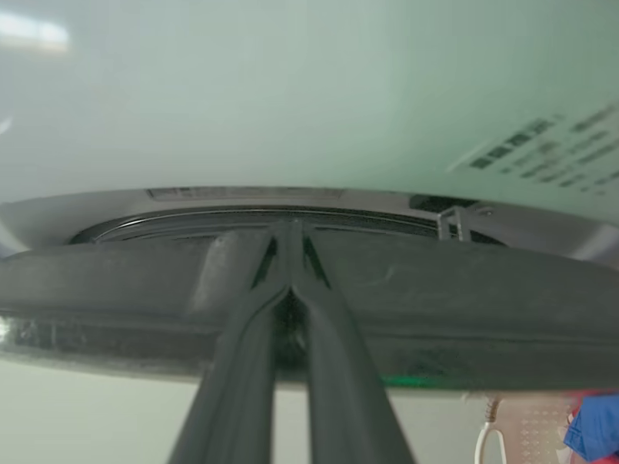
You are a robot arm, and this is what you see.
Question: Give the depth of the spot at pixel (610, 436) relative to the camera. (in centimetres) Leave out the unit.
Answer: 39.6

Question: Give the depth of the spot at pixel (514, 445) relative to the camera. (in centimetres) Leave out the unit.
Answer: 53.7

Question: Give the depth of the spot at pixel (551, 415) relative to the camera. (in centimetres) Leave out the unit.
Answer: 55.2

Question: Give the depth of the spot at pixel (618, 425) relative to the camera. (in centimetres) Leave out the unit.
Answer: 39.0

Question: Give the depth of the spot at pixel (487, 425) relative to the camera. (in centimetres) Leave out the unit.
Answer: 53.7

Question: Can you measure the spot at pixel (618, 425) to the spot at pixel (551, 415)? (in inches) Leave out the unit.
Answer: 7.0

